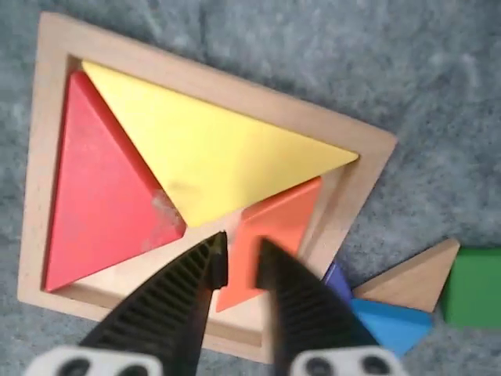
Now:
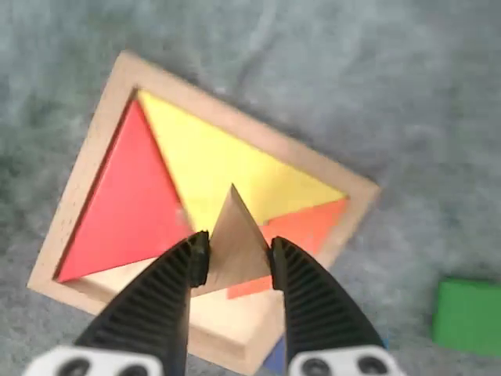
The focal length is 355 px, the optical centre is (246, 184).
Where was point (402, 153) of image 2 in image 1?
[423, 93]
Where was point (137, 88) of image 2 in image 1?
[74, 58]
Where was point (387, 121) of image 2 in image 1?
[400, 54]
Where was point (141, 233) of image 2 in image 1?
[119, 228]
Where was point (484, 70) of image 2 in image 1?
out of view
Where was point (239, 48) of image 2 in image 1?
out of view
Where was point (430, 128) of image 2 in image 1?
[458, 56]
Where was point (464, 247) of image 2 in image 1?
out of view
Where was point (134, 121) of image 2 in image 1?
[79, 99]
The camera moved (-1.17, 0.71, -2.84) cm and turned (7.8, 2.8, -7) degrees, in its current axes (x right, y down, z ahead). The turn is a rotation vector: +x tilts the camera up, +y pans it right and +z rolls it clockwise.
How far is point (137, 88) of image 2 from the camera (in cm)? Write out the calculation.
In image 1: (74, 58)
Lens distortion: small
Corrected for the turn = (74, 58) rotated by (-7.8, -2.8, 7) degrees = (73, 87)
Disparity in x = 73 - 137 = -64 px
Pixels from centre = 73 - 246 = -173 px
Depth = (focal length * move right - pixels from centre * move ahead) / disparity = (355 * (-1.17) - (-173) * (-2.84)) / (-64) = (-415.35 - 491.32) / (-64) = -906.67 / (-64) = 14.2 cm
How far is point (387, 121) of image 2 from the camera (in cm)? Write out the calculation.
In image 1: (400, 54)
Lens distortion: small
Corrected for the turn = (400, 54) rotated by (-7.8, -2.8, 7) degrees = (386, 126)
Disparity in y = 126 - 121 = 5 px, too small to triangulate
Depth: about 15.6 cm
